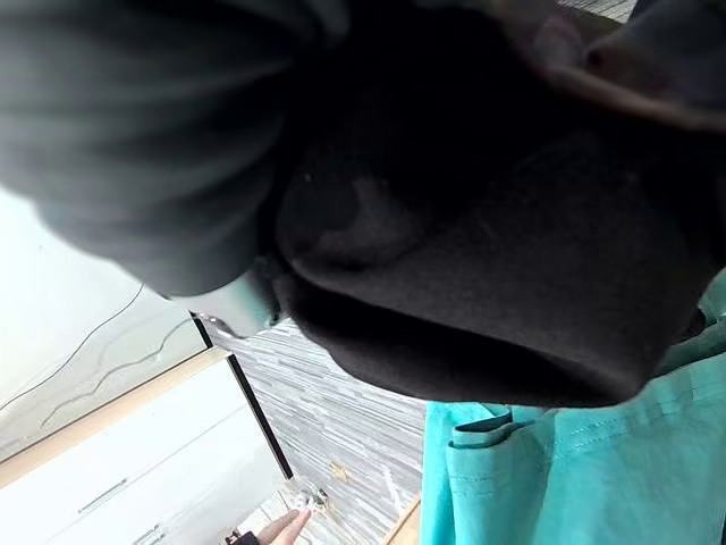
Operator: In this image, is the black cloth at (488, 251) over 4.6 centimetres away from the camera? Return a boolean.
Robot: True
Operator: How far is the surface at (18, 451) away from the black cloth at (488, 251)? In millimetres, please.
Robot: The surface at (18, 451) and the black cloth at (488, 251) are 2002 millimetres apart.
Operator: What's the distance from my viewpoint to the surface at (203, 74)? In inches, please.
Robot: Seen from the camera, the surface at (203, 74) lies at a depth of 1.7 inches.
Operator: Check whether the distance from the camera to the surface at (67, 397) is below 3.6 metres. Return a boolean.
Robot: True
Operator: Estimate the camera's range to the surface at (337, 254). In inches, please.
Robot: The depth of the surface at (337, 254) is 2.6 inches.
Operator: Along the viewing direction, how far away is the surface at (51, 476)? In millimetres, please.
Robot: Relative to the camera, the surface at (51, 476) sits at a depth of 1352 millimetres.
